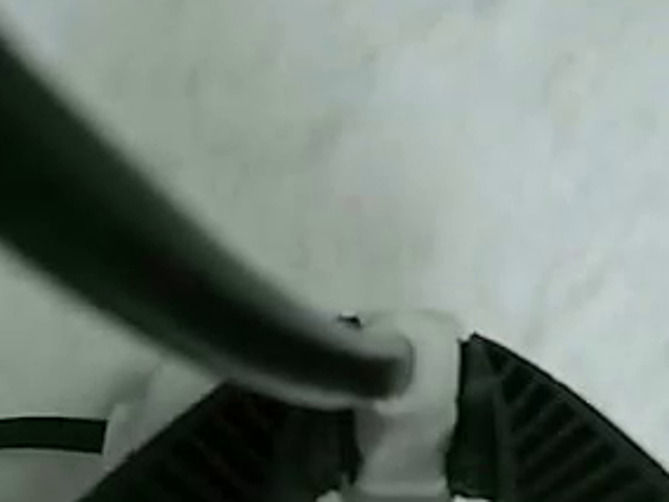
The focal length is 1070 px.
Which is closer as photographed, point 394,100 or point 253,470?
point 253,470

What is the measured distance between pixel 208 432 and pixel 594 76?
103mm

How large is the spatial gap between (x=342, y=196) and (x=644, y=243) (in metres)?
0.05

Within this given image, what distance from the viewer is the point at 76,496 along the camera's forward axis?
0.18 m

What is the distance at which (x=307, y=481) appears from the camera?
0.12m

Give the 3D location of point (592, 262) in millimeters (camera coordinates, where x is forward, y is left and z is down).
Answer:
(177, -43, 2)

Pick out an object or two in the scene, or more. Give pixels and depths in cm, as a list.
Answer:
- table (625,69): 18.3 cm
- white plug (394,472): 12.5 cm

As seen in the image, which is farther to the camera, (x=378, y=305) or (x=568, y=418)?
(x=378, y=305)

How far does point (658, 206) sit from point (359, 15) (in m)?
0.06

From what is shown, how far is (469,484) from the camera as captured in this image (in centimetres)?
12.2

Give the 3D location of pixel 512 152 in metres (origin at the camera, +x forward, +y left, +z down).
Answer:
(0.183, -0.031, -0.017)

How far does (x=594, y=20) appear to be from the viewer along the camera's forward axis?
186mm

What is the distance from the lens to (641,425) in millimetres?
170

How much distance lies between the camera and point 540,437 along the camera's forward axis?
114 millimetres

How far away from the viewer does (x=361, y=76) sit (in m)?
0.19

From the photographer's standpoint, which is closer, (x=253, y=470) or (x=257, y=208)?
(x=253, y=470)

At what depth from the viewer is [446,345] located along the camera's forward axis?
127 millimetres

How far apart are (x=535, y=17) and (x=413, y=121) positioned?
0.03 meters
